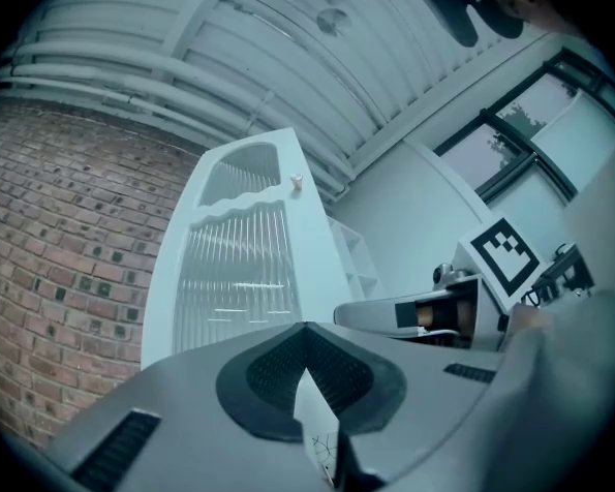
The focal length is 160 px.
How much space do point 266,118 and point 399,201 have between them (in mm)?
1175

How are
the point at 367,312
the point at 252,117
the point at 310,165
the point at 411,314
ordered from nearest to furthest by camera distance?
the point at 411,314
the point at 367,312
the point at 252,117
the point at 310,165

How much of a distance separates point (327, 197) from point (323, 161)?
39.2 centimetres

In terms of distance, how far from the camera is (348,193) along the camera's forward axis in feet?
5.236

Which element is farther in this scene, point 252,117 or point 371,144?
point 371,144

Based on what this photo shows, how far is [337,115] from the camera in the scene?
1.151 meters

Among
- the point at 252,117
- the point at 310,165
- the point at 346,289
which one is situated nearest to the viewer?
the point at 346,289

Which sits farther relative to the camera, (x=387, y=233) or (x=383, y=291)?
(x=387, y=233)

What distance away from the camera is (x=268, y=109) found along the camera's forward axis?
29.72 inches

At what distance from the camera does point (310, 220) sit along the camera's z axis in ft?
0.669

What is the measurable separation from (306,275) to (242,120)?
43.25 inches

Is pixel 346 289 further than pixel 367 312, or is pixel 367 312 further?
pixel 346 289

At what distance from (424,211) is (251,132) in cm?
133.3

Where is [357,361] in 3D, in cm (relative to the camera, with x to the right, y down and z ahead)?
(2.3, 5.2, 5.9)

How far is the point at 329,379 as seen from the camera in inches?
3.04

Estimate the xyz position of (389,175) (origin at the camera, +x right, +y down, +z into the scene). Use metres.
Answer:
(0.763, -0.660, 1.294)

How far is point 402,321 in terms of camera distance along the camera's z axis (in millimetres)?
100

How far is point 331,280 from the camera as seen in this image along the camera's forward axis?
0.541 feet

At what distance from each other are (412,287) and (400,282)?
0.321ft

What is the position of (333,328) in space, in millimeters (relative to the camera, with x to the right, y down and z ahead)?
(18, 55, 97)

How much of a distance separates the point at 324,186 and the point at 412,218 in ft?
2.651

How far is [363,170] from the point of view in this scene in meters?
1.464

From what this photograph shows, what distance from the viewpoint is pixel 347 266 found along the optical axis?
71.8 centimetres
